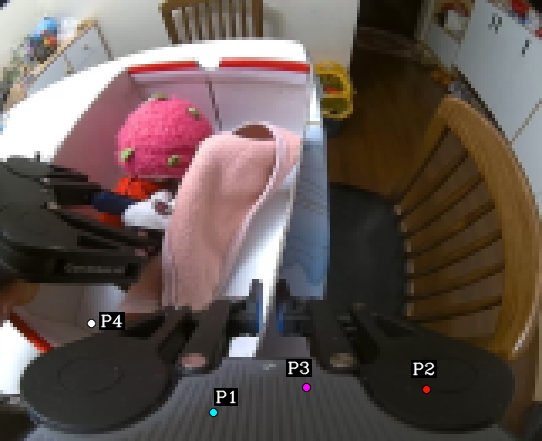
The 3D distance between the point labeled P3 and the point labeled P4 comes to 24 centimetres.
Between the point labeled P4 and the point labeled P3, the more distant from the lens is the point labeled P4.
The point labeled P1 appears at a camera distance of 4 centimetres.
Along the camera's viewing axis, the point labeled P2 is 4 centimetres out.
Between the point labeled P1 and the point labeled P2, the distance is 4 centimetres.
